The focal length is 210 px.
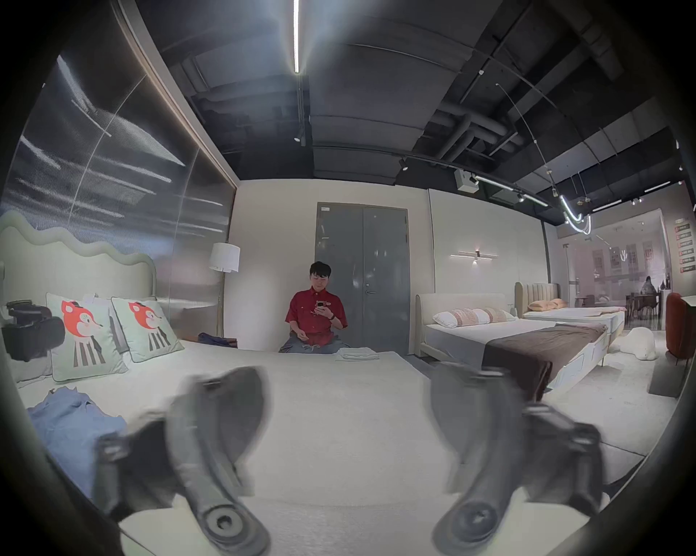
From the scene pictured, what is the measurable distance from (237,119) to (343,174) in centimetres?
212.0

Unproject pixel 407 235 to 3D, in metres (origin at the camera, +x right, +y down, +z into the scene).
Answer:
(0.957, -0.681, 3.137)

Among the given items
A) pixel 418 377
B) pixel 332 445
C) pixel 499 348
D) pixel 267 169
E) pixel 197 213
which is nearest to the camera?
pixel 332 445

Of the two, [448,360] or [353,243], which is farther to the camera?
[353,243]

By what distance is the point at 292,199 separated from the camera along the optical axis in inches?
118.34

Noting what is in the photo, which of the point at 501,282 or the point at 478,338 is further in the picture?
the point at 501,282

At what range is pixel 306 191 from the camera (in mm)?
3044

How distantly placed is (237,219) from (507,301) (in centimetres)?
505.0

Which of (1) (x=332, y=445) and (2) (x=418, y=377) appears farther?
(2) (x=418, y=377)

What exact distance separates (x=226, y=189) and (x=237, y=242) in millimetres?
848

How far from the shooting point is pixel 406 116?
1709 millimetres

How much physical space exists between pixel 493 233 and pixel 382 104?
3.154 metres

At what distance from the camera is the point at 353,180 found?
310.3 centimetres

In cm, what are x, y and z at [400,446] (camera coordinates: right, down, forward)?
(13.4, 43.1, 40.2)

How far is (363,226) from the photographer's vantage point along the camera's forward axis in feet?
10.131

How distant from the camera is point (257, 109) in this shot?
229.5 cm

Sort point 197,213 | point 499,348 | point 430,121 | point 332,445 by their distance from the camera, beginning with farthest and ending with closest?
point 430,121 > point 197,213 > point 499,348 > point 332,445

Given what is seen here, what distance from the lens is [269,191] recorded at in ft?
9.792

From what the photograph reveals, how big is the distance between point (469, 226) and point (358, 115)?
2699 millimetres

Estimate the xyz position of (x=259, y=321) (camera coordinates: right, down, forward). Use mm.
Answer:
(-1246, 609, 2716)

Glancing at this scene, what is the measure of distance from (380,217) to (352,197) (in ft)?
1.801

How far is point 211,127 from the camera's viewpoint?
8.065 feet

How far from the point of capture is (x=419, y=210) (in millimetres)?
3206
